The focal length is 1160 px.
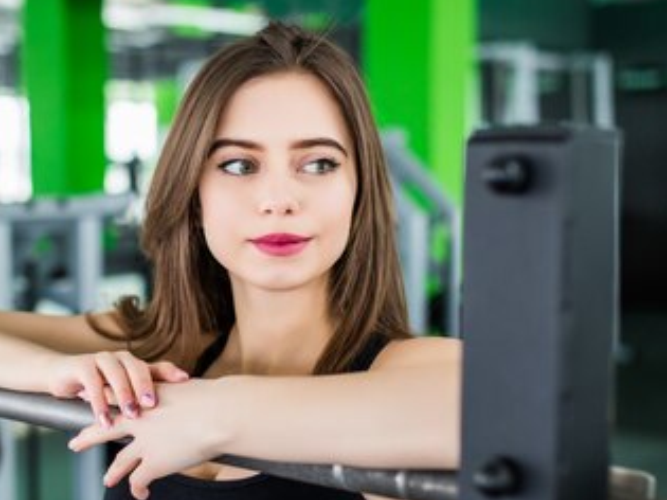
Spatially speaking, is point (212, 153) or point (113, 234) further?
point (113, 234)

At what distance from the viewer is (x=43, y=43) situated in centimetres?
586

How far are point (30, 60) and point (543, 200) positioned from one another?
5776mm

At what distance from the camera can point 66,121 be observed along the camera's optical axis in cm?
587

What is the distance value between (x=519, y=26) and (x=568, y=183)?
28.5ft

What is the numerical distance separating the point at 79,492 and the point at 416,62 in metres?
3.06

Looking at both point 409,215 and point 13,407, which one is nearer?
point 13,407

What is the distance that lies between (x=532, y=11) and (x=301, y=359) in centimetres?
839

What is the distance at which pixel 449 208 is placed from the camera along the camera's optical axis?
4207 mm

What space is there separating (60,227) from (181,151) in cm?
188

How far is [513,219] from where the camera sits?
507 millimetres

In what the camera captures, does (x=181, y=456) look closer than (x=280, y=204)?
Yes

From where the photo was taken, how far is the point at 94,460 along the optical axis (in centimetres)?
273

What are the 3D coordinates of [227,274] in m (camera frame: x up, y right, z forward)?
(-0.03, -0.11, 1.19)

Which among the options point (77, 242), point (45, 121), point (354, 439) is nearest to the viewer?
point (354, 439)

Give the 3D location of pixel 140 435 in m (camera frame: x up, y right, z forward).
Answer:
(-0.12, -0.13, 0.75)

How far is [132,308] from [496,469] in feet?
2.63

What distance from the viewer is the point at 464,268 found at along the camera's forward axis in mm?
528

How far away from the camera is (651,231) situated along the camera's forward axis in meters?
10.3

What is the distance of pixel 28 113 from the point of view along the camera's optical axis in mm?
6033

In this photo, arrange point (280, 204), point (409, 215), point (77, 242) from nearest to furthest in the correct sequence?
1. point (280, 204)
2. point (77, 242)
3. point (409, 215)

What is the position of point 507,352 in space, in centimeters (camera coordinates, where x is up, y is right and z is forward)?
(-5, 8, 52)

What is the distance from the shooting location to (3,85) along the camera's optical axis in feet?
35.5
